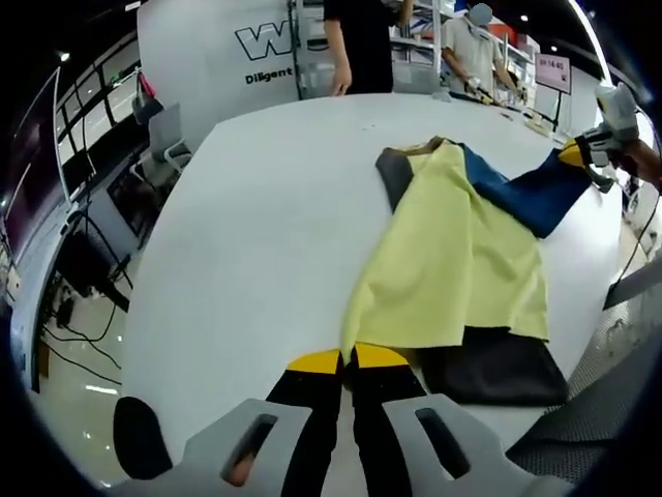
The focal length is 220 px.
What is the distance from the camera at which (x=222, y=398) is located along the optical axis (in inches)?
4.85

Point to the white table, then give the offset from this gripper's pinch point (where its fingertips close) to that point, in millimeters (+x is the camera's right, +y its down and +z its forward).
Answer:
(259, 238), offset (-84, -61, 111)

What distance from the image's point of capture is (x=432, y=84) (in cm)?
179.5

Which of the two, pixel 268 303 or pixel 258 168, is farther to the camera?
pixel 258 168

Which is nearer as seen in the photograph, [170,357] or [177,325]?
[170,357]

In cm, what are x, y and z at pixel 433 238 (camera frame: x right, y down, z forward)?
(8.4, -0.8, 17.6)

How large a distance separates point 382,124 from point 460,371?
54.5 centimetres

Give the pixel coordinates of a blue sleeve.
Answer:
[528, 192]

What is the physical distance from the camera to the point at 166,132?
1261mm

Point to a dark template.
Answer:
(497, 368)

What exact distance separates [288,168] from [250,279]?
0.219 m

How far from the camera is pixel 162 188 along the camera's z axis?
4.795 feet

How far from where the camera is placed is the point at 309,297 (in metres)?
0.182

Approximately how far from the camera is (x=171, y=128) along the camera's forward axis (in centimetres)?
125.9

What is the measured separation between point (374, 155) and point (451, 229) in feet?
0.752

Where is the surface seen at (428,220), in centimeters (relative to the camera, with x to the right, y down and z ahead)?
(8.6, -2.6, 19.1)

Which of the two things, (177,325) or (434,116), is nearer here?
(177,325)

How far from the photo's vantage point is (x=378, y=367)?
82mm

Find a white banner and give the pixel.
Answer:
(228,52)

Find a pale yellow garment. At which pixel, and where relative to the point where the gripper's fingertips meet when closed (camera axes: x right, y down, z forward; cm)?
[455, 259], offset (9.8, -4.2, 3.4)

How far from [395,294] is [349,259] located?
0.074m

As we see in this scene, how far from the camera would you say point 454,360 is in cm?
12.0
